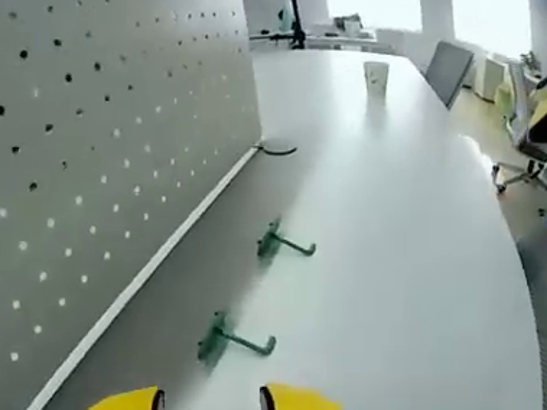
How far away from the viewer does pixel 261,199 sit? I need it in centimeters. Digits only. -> 34
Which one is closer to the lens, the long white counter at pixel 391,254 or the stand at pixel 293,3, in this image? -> long white counter
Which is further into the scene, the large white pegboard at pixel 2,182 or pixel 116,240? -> pixel 116,240
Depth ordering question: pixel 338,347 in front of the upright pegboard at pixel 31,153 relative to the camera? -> No.
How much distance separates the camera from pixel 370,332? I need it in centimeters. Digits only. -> 19
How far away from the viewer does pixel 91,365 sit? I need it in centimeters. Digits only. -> 17
